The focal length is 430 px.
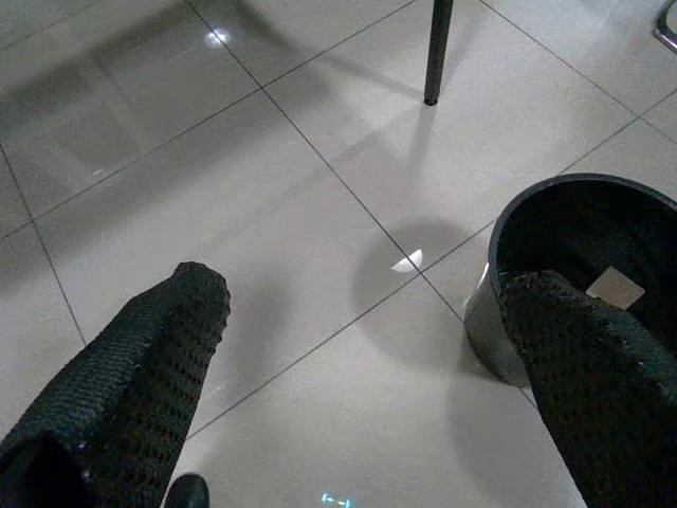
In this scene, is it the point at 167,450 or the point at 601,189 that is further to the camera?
the point at 601,189

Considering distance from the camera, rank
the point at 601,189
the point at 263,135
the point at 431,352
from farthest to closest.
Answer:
the point at 263,135
the point at 431,352
the point at 601,189

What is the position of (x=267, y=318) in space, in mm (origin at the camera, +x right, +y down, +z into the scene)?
(-122, 116, 746)

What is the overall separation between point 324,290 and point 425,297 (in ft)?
0.578

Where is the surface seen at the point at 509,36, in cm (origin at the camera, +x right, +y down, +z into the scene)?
(37.5, -46.8, 91.9)

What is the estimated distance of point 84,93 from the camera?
99.5 centimetres

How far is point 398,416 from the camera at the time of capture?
0.659 metres

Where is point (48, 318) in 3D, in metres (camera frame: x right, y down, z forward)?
(-0.540, 0.124, 0.796)

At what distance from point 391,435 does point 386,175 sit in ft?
1.525

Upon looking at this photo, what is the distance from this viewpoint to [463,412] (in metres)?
0.651

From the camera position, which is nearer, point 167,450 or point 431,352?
point 167,450

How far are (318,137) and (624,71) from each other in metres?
0.633

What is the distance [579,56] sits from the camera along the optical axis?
2.889 ft

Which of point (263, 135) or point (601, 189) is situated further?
point (263, 135)

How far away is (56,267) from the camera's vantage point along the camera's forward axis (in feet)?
2.743

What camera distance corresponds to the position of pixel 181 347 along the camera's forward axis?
0.075 meters

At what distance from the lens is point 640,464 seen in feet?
0.201

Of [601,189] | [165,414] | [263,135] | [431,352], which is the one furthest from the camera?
[263,135]

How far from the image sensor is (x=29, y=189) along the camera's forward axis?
90.9 centimetres

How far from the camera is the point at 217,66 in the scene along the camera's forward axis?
0.983 metres

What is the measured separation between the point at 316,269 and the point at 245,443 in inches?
12.10

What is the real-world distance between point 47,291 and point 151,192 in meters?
0.272

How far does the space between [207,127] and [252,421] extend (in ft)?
1.992
